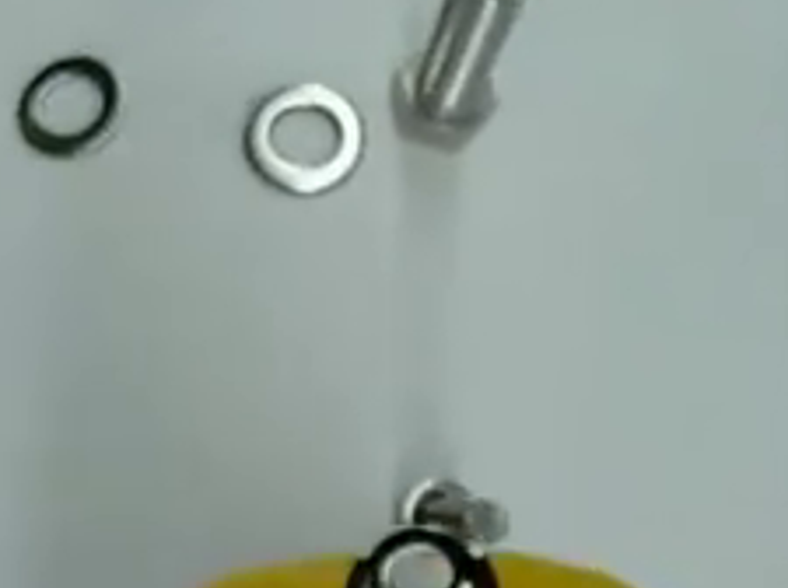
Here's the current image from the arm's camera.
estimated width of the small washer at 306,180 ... 0.035 metres
